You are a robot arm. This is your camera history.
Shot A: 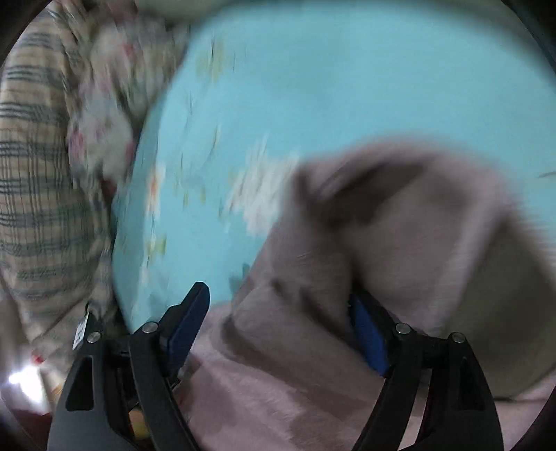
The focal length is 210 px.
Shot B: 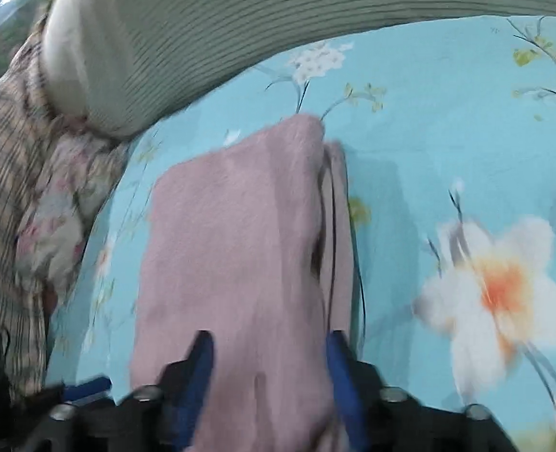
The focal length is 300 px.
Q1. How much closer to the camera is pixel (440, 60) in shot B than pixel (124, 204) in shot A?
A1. 10.1 centimetres

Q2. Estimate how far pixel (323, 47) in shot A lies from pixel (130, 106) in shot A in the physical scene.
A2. approx. 36.1 centimetres

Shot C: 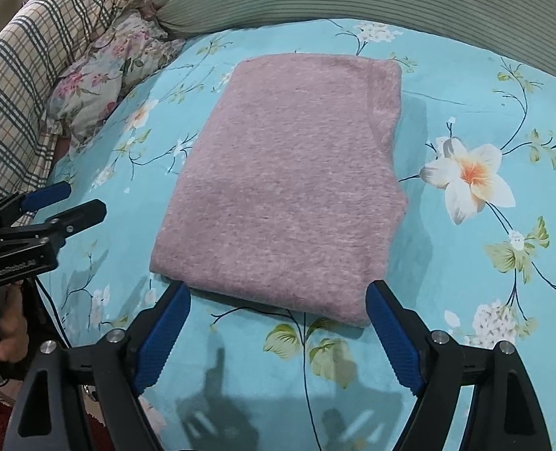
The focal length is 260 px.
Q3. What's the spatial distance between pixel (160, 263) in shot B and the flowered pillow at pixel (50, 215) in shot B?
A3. approx. 50.6 centimetres

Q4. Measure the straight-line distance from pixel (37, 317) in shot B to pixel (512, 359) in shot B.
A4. approx. 84.4 centimetres

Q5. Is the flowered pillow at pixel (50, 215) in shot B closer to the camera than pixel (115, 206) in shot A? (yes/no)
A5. no

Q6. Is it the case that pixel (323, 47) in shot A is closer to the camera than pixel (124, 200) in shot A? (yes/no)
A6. yes

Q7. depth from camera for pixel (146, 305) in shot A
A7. approx. 25.0 centimetres

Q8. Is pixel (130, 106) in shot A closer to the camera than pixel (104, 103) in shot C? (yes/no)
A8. yes

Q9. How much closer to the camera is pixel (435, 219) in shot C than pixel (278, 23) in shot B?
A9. 8.5 centimetres

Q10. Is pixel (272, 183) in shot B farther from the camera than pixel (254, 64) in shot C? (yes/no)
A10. no

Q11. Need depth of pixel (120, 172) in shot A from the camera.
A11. approx. 32.8 centimetres

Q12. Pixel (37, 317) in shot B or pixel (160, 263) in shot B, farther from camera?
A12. pixel (37, 317) in shot B

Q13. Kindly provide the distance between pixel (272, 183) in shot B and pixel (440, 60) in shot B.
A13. approx. 18.3 centimetres

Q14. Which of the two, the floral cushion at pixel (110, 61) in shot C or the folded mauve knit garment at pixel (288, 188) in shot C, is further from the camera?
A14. the floral cushion

